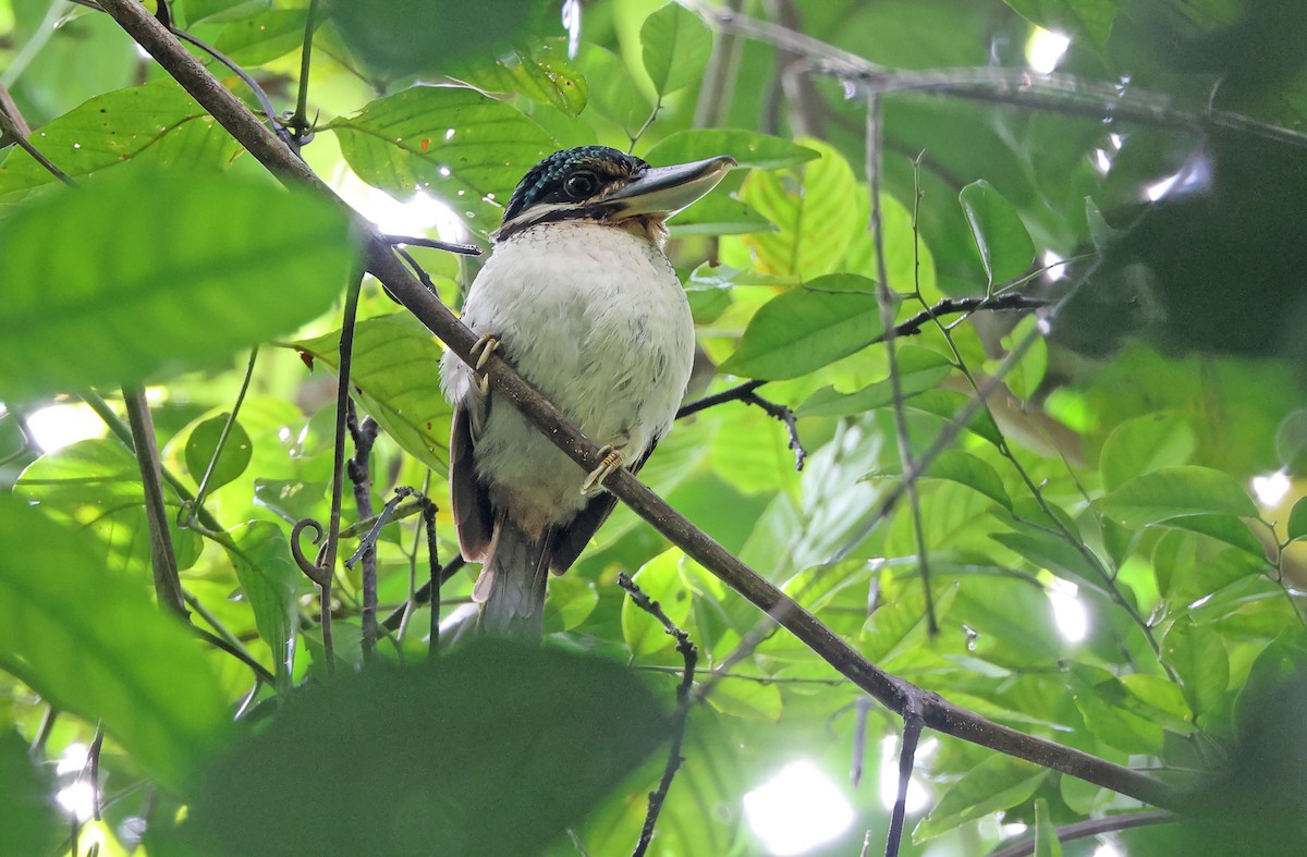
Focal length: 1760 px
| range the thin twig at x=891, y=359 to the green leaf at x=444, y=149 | 181 mm |
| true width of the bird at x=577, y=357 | 95 mm |
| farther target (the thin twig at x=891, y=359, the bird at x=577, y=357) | the bird |
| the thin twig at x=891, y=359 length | 170 mm |
